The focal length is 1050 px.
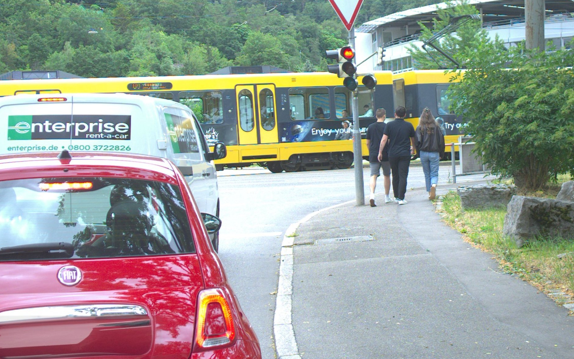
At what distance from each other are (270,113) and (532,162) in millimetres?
18250

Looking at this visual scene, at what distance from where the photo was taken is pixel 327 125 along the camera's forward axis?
119ft

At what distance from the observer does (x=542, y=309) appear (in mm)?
8527

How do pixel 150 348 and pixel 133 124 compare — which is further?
pixel 133 124

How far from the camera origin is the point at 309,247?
1353 centimetres

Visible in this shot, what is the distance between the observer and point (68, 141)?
915 cm

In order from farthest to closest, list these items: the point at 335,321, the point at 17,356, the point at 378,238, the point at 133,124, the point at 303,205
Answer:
the point at 303,205 → the point at 378,238 → the point at 133,124 → the point at 335,321 → the point at 17,356

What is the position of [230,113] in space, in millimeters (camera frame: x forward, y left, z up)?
(35348, 1908, 2211)

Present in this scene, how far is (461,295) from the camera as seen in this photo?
30.6 feet

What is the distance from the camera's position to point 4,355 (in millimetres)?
3820

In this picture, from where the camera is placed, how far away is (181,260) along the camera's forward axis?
4.25 meters

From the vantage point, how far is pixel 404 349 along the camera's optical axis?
7.23 m

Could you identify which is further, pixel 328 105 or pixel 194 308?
pixel 328 105

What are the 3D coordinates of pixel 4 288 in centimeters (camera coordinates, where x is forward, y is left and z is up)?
(415, 111, -43)

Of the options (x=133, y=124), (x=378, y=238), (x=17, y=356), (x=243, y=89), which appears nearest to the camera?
(x=17, y=356)

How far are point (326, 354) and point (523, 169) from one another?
11.7m

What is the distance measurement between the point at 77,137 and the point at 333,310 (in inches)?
104

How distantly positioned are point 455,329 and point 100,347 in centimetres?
432

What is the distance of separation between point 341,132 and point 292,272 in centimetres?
2547

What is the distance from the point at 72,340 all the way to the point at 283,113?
3203cm

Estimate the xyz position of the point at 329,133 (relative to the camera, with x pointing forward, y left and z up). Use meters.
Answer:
(36.44, -1.48, 1.59)

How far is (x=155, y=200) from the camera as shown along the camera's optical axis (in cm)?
447

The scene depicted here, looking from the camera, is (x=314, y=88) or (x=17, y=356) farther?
(x=314, y=88)
